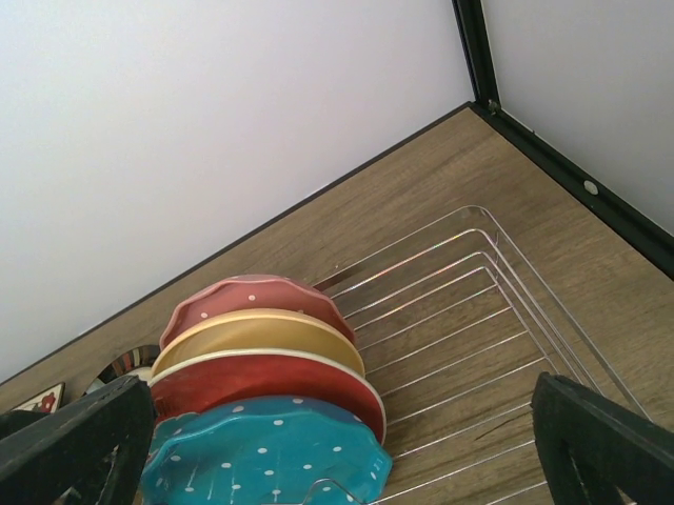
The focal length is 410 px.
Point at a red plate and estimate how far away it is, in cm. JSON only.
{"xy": [202, 383], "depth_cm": 30.5}
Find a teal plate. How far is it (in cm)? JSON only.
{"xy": [256, 451], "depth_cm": 32.1}
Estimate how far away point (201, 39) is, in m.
0.539
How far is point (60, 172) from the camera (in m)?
0.601
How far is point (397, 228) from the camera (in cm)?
58.0
